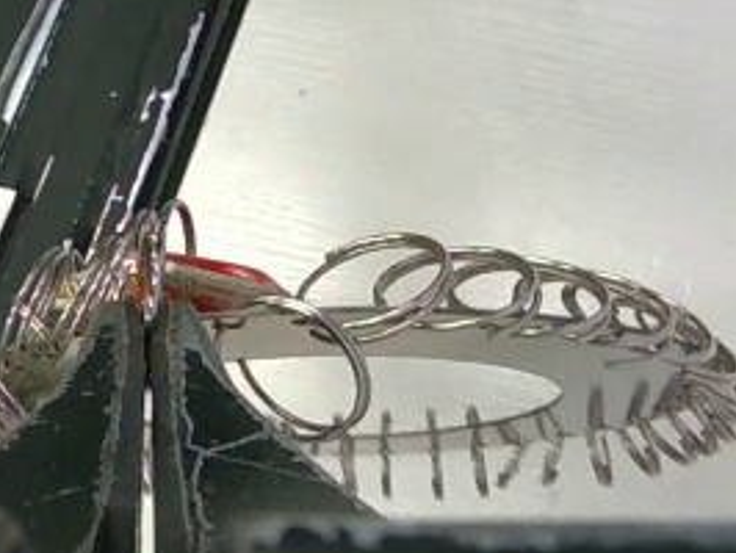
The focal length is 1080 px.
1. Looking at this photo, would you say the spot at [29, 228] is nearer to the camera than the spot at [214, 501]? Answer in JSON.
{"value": false}
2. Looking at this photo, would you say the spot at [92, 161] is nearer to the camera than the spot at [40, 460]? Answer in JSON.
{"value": false}
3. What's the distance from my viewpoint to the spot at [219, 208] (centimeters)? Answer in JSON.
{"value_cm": 39.2}
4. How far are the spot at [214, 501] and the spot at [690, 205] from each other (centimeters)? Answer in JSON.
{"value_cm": 32.2}
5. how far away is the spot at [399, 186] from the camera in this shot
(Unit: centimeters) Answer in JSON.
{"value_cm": 38.9}
